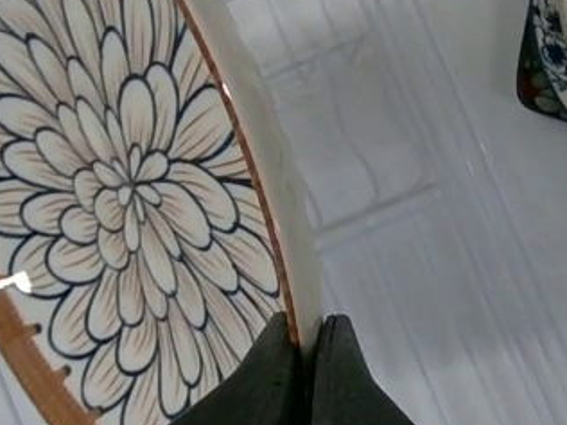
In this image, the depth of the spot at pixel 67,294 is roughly 0.25 meters.
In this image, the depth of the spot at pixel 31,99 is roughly 0.24 meters.
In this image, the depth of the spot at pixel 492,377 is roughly 0.42 meters.
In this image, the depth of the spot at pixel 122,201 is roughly 0.23 meters.
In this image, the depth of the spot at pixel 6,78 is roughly 0.24 meters.
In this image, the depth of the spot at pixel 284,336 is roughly 0.13 meters.
